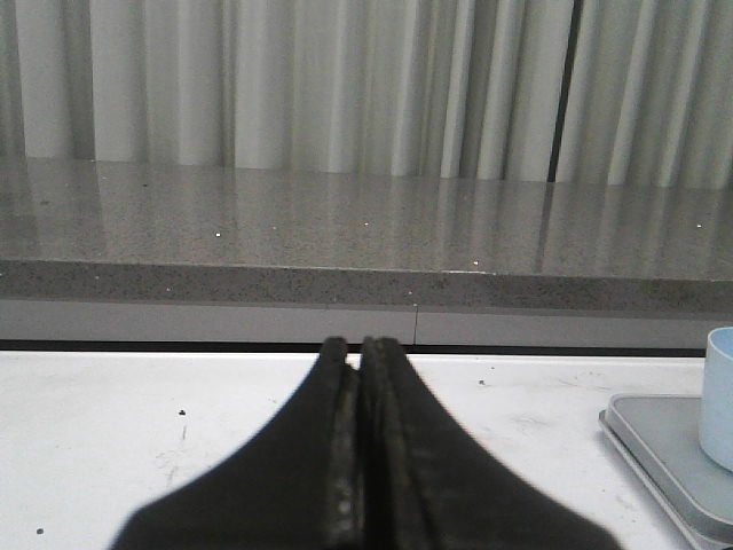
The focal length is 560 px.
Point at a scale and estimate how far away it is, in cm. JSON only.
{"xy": [653, 429], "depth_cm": 43.1}
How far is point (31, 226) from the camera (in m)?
0.667
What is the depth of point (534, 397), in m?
0.541
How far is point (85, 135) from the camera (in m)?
1.155
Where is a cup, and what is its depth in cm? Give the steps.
Pixel: (716, 409)
Endpoints: (715, 330), (715, 461)
Size in the image = 461 - 330 = 131 px
Physical size ≈ 8.9 cm
Distance = focal length · physical size / size in the image = 560 · 8.9 / 131 = 38.0 cm
